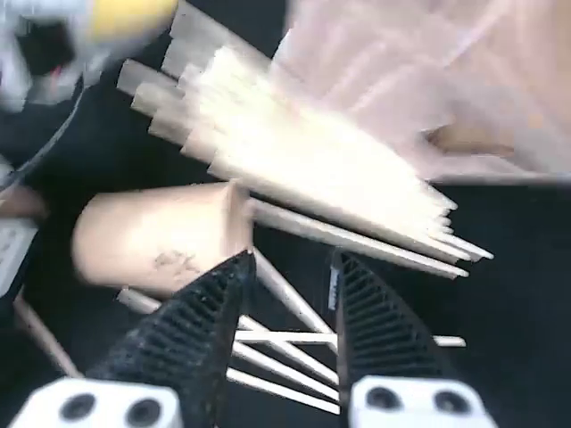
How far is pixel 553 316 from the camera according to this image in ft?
1.01

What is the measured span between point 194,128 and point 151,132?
0.093 feet

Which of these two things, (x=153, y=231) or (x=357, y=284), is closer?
(x=357, y=284)

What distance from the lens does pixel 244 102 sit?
0.27 m

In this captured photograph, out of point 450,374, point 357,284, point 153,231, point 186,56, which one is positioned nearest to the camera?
point 450,374

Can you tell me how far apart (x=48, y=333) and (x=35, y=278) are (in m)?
0.04

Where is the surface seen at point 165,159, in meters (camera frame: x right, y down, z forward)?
(-0.077, -0.033, 0.273)

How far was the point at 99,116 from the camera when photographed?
10.51 inches

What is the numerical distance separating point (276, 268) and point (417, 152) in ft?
0.41

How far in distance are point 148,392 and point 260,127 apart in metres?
0.22

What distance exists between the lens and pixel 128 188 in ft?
0.89

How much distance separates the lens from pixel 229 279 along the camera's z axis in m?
0.12

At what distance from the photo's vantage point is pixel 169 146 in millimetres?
272

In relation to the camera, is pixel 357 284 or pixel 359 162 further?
pixel 359 162

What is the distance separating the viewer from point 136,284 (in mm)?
235

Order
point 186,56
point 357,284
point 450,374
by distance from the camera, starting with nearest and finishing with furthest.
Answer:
point 450,374
point 357,284
point 186,56

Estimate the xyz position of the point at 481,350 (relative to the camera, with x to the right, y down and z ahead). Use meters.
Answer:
(0.151, 0.107, 0.305)

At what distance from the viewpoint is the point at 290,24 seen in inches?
10.79

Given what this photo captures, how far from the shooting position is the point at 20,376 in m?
0.27

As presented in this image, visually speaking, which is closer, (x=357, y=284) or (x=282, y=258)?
(x=357, y=284)

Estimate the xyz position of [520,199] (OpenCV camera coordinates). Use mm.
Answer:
(177, -7, 299)

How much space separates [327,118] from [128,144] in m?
0.14

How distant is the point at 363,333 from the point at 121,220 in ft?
0.56
